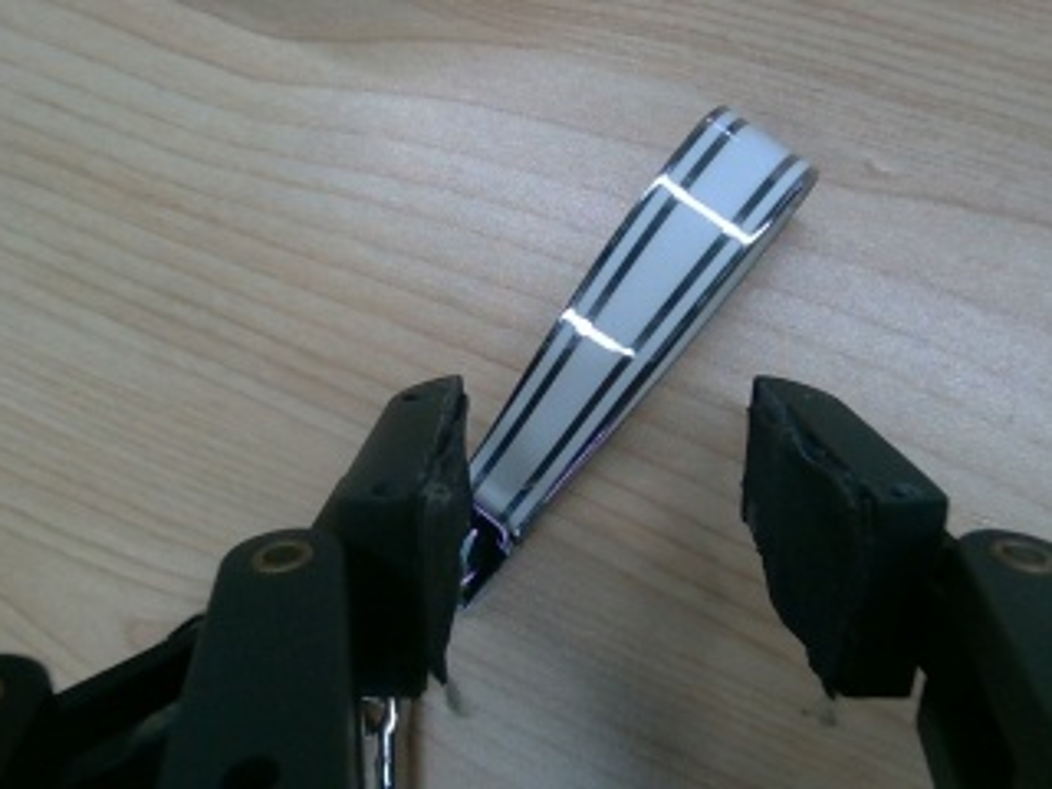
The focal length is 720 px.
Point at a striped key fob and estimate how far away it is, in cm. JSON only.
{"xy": [724, 195], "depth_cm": 9.8}
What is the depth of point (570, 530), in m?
0.122
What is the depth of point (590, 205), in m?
0.125
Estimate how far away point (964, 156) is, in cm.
11.3
